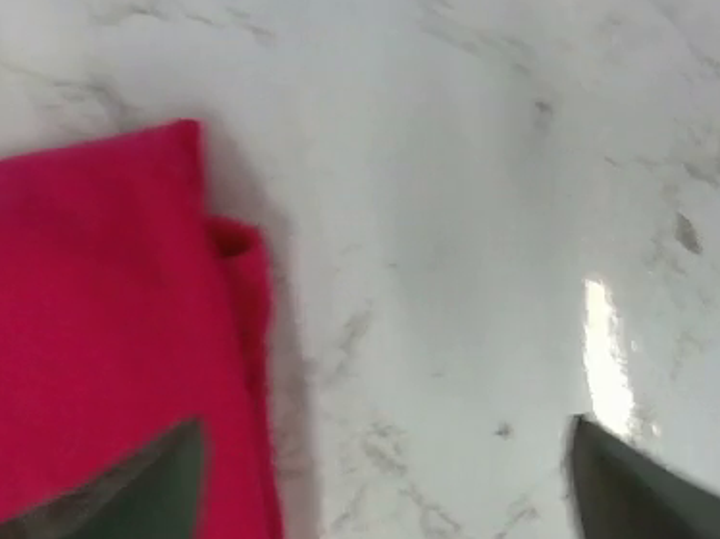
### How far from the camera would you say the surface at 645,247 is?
Roughly 220 millimetres from the viewpoint.

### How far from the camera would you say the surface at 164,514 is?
Roughly 121 millimetres from the viewpoint.

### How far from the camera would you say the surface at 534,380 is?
Roughly 229 millimetres from the viewpoint.

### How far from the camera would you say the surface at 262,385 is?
Roughly 227 millimetres from the viewpoint.

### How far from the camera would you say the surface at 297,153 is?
Roughly 233 millimetres from the viewpoint.

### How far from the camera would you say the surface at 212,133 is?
Roughly 237 millimetres from the viewpoint.

